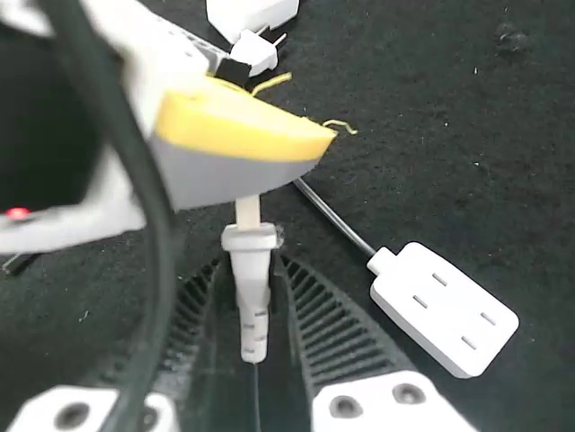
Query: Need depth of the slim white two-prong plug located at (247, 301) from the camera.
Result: 0.12 metres
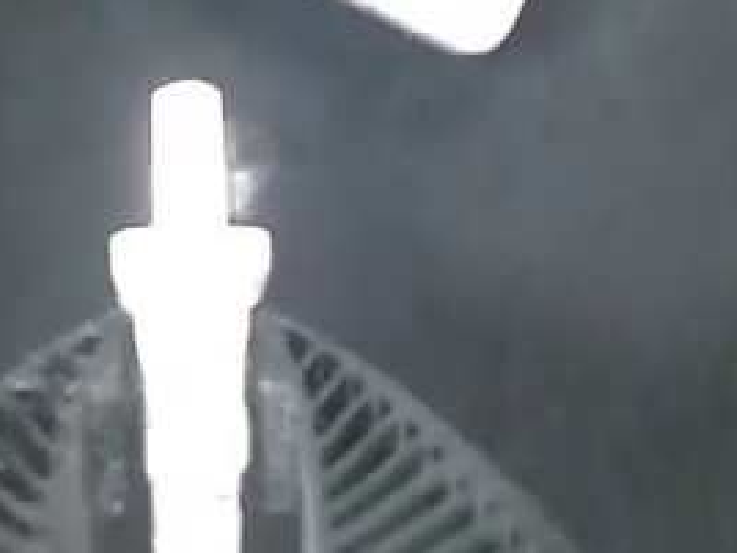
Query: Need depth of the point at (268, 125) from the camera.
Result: 0.15 metres
